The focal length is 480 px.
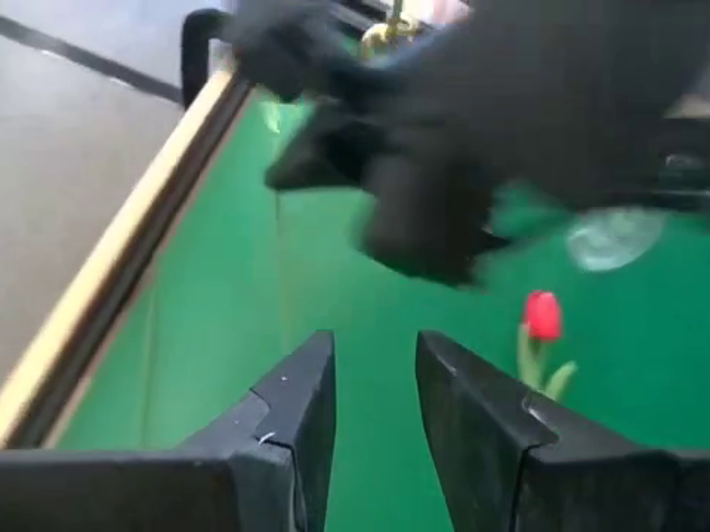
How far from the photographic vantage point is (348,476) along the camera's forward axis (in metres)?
0.378

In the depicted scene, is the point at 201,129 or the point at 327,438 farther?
the point at 201,129

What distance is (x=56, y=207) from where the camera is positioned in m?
1.259

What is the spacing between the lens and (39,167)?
4.254 ft

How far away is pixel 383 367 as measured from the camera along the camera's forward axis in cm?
43.0

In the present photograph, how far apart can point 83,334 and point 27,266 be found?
1.028 meters

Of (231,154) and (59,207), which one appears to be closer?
(231,154)

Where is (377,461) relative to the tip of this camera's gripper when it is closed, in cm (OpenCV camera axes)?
(1.4, 14.0, 28.0)

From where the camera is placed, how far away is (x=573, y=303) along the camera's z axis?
0.531m

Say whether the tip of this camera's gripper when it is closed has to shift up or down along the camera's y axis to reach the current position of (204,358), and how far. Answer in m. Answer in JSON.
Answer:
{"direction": "down", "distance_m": 0.056}

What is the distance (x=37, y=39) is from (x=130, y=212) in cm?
152.4

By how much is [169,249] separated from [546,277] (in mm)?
395

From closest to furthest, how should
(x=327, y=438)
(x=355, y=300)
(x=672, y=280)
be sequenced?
(x=327, y=438) → (x=355, y=300) → (x=672, y=280)

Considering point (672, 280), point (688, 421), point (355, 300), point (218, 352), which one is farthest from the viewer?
point (672, 280)

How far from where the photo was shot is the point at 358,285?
461mm

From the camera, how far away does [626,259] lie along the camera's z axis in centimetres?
51.6

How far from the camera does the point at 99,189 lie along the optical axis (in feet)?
4.328

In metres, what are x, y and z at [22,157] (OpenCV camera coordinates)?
(-0.935, -0.306, 1.296)

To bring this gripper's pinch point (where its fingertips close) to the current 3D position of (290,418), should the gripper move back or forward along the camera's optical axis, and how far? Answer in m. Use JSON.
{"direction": "back", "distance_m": 0.046}

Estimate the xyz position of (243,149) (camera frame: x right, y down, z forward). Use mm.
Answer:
(-116, -120, 494)

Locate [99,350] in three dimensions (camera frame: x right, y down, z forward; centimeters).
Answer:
(-20.0, 6.7, 36.3)

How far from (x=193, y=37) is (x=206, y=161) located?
0.184 metres

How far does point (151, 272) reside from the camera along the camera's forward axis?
404mm

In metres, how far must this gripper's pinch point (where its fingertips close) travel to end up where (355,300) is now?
0.343

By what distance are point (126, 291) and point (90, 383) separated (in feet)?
0.249

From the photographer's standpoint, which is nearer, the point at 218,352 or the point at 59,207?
the point at 218,352

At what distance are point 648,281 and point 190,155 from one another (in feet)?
1.764
